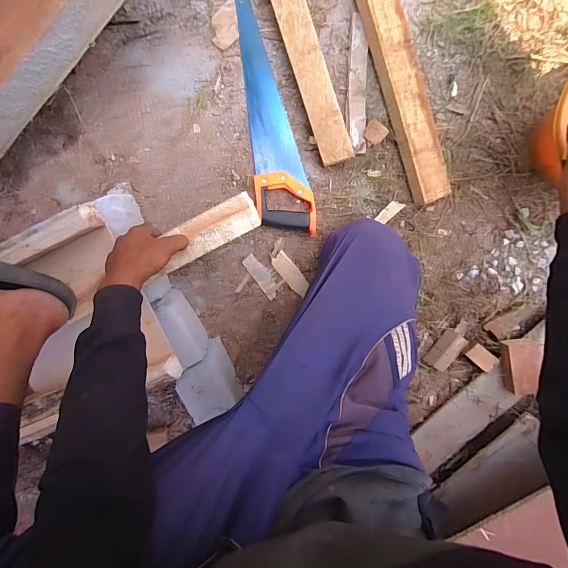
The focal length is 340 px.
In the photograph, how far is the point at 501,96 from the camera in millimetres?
682

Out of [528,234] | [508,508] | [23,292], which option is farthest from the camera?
[528,234]

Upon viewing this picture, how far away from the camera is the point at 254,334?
0.753 meters

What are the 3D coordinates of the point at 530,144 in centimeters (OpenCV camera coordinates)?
(47.5, -27.1, 69.9)

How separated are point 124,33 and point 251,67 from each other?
255 mm

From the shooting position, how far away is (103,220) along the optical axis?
546mm

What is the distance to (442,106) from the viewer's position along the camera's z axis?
0.689m

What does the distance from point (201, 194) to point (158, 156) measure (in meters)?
0.109

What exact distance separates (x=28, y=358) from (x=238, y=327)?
388 millimetres

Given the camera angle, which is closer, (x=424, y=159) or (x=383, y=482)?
(x=383, y=482)

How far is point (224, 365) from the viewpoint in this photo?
692mm

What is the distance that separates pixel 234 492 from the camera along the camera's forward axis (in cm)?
40.2

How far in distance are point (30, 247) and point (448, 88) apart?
2.614 feet

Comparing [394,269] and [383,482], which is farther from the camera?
[394,269]

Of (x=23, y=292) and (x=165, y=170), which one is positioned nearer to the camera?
(x=23, y=292)

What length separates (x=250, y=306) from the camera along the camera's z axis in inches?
28.99

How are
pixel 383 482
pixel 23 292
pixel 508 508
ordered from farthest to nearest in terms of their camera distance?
pixel 508 508 > pixel 23 292 > pixel 383 482

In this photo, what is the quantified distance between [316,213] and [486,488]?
2.096 ft

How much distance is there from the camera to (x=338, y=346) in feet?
1.640

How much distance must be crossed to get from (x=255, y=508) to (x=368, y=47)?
30.38 inches

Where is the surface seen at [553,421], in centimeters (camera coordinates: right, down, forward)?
(27.4, 14.1, 37.6)

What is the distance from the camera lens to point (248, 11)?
2.132 ft

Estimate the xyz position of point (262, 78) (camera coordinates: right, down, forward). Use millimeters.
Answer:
(-43, -401, 664)
